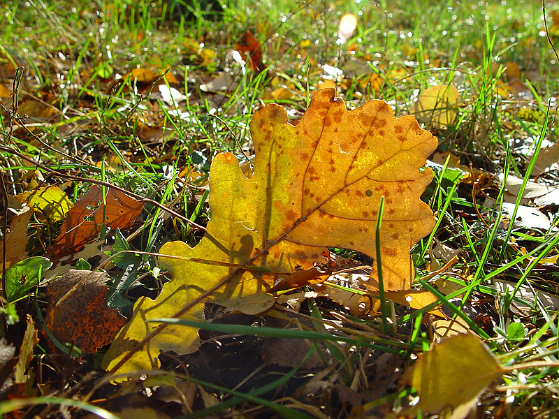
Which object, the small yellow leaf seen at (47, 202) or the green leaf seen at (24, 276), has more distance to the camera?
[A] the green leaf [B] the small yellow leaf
B
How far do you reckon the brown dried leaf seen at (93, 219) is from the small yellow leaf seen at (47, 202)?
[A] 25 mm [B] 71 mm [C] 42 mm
A
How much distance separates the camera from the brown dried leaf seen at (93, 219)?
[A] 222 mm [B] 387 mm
A
